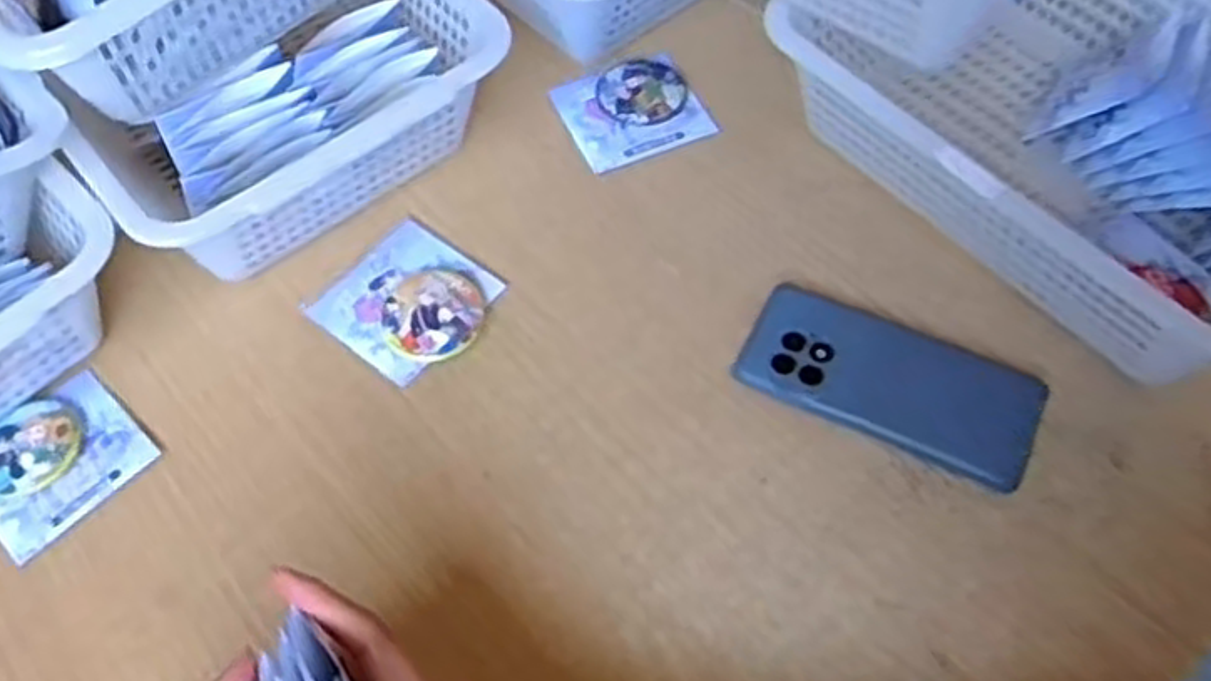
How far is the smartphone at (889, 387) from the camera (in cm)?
61.6
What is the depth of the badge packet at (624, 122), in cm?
74.9
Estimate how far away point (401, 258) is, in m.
0.661
